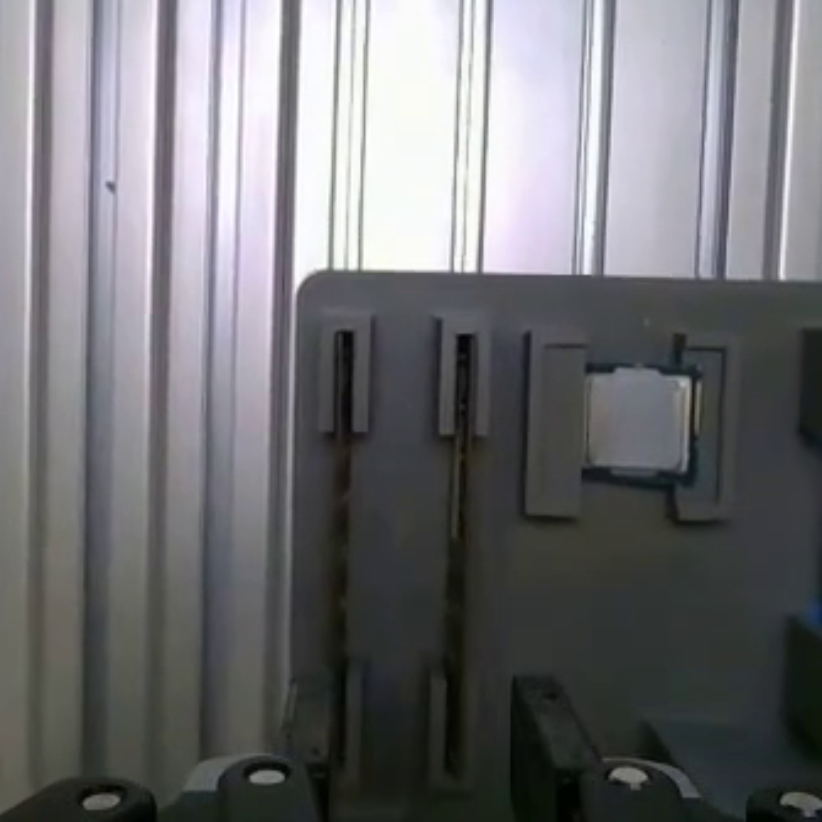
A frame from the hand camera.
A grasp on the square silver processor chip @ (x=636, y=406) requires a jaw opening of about 3.1 cm.
